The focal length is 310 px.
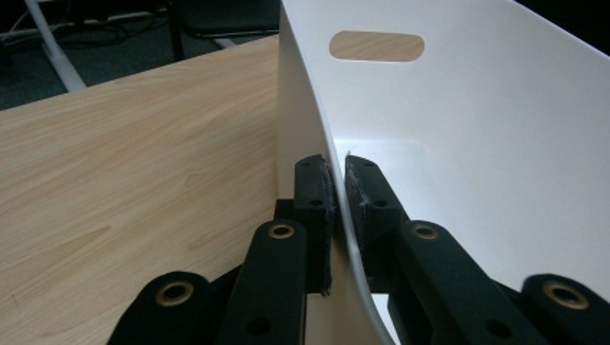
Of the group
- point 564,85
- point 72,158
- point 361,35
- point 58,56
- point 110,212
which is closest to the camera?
point 564,85

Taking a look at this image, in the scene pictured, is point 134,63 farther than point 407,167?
Yes

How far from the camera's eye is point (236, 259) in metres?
0.225

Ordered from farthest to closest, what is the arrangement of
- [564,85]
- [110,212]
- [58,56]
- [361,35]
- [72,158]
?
[58,56] > [361,35] > [72,158] > [110,212] > [564,85]

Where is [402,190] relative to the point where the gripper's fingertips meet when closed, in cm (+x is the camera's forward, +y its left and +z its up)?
(16.4, -7.7, -0.8)

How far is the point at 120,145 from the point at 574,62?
36.7cm

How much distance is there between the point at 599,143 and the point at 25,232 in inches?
15.52

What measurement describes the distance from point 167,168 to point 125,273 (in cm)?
9.9

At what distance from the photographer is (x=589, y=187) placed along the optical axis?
7.94 inches

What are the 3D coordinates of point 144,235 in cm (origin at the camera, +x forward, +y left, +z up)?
(23.1, 11.9, -4.6)

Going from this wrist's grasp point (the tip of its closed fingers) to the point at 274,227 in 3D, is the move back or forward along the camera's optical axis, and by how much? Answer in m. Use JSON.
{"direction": "back", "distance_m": 0.039}

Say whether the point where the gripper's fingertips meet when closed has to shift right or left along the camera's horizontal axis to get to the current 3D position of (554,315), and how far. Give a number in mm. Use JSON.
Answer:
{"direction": "right", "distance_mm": 33}

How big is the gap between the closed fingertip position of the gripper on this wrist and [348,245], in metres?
0.036

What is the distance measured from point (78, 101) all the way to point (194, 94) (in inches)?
4.70

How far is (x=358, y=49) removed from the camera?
49.2cm

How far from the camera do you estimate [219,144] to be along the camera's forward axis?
307mm

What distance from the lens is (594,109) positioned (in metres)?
0.199

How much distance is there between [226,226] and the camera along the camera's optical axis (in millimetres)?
243

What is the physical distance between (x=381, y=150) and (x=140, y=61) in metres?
1.595

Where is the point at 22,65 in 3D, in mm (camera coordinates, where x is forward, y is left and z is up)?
(1398, 1274, 486)

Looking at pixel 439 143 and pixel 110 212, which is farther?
pixel 439 143

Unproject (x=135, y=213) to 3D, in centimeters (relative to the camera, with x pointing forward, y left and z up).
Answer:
(24.3, 13.2, -3.2)

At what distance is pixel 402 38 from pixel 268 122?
34.3 centimetres

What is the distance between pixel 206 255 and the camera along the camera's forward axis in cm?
22.5

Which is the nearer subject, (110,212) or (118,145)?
(110,212)

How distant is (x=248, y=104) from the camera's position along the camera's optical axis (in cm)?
35.8

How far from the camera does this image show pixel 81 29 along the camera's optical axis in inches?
65.67
